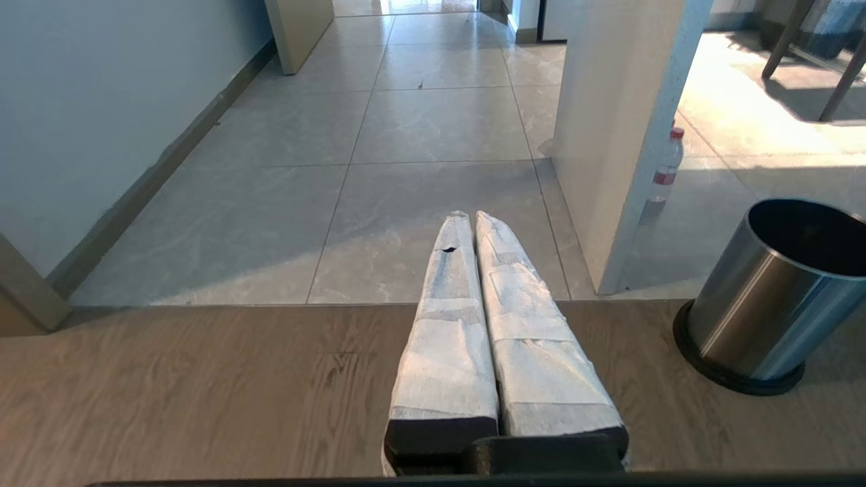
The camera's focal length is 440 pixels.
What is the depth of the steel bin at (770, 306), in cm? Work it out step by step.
Physical size ≈ 36.5 cm
Endpoints: (718, 383), (838, 209)
Apparent size = √((838 - 718)² + (383 - 209)²) = 211 px
Distance = focal length × physical size / apparent size = 440 × 36.5 / 211 = 76.1 cm
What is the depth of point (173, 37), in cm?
150.6
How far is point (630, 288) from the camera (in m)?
1.026
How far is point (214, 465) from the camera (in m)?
0.759
